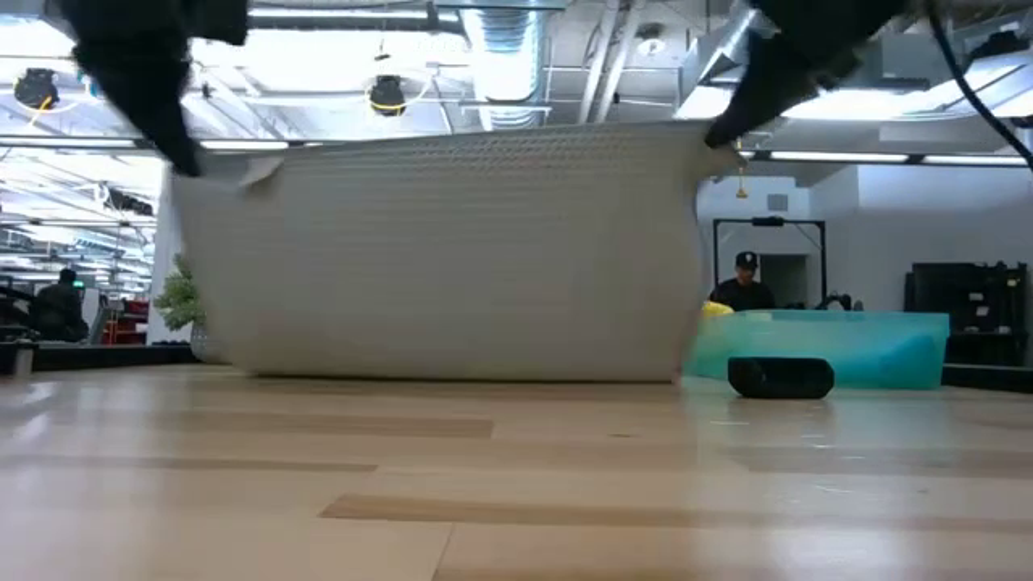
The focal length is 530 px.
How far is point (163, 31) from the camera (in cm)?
29.6
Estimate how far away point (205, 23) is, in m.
0.38
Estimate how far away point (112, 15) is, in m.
0.28
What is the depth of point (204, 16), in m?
0.36
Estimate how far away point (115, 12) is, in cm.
28.3
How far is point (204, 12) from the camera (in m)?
0.36
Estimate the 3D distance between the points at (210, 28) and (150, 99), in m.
0.07
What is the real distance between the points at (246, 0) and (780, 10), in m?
0.35
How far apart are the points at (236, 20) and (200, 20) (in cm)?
2.4
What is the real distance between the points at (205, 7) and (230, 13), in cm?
1.5
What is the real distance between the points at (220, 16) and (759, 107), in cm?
37.7
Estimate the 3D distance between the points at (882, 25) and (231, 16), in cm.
42.6
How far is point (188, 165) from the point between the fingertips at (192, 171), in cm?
0.8
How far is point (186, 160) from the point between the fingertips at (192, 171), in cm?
1.1
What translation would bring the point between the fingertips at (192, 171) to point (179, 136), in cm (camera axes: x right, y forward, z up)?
0.1, -1.7, 2.1
